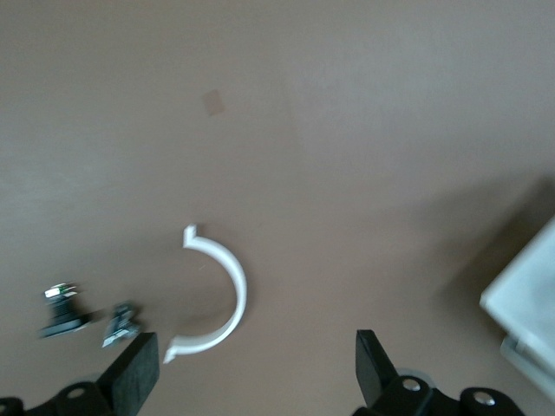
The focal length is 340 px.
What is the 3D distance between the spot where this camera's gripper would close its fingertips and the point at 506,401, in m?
0.103

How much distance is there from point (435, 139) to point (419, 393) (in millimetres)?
444

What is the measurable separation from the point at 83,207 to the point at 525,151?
63.2 cm

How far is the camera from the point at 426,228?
49.2 centimetres

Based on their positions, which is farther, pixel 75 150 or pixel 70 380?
pixel 70 380

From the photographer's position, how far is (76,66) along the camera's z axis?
16.78 inches

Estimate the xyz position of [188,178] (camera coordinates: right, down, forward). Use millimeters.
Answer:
(-125, -46, 457)

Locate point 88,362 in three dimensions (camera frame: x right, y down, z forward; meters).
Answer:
(-0.279, 0.219, 0.483)

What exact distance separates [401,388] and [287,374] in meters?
0.451

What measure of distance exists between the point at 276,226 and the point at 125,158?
0.223 meters

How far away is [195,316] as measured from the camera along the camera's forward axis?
19.12 inches

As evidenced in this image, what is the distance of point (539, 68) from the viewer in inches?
18.52

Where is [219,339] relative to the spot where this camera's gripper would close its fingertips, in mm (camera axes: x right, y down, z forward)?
(-75, 119, 312)

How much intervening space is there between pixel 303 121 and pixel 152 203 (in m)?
0.235

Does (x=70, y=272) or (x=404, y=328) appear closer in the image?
(x=70, y=272)

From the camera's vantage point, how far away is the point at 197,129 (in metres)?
0.449

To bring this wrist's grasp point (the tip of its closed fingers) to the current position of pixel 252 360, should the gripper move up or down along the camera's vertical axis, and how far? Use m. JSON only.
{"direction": "down", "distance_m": 0.160}

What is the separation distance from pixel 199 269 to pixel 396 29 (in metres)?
0.427

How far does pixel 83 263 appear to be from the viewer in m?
0.463

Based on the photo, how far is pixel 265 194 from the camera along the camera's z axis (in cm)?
46.8

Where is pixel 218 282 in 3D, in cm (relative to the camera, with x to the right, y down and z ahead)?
(-8.8, 10.1, 48.1)

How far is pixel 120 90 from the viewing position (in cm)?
43.4

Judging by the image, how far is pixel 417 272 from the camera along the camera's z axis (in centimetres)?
50.1

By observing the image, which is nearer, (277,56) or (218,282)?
(277,56)

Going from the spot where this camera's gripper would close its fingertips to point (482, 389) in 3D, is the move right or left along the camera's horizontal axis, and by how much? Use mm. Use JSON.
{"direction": "right", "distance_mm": 71}
